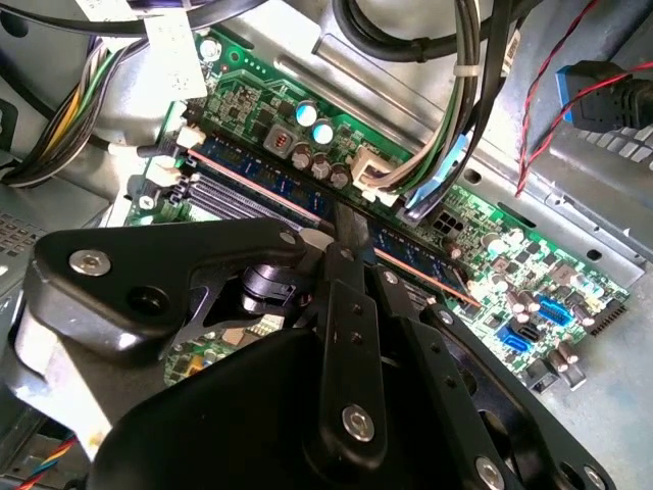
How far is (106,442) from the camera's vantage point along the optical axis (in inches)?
2.06

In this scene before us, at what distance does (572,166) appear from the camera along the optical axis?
159mm

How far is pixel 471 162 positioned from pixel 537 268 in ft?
0.219

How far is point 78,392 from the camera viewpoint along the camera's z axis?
63 millimetres

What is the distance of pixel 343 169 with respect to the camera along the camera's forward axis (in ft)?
0.552

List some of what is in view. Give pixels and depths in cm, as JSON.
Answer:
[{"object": "ram", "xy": [267, 172], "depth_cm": 16.1}]

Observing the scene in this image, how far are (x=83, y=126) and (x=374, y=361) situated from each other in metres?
0.155

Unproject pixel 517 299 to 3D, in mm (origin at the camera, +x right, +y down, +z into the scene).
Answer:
(99, 28, 207)

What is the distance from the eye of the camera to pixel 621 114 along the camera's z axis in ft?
0.422

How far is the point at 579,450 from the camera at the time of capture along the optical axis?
0.280ft

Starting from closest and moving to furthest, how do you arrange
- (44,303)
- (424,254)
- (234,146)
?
(44,303) → (234,146) → (424,254)

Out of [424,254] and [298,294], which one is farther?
[424,254]

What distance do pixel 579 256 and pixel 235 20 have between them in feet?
0.651

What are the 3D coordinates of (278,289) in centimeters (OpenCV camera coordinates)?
(-1.3, 1.2, 11.0)

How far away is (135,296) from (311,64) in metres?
0.129

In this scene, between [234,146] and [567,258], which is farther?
[567,258]

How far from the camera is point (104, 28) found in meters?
0.119

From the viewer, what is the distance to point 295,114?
0.535 feet
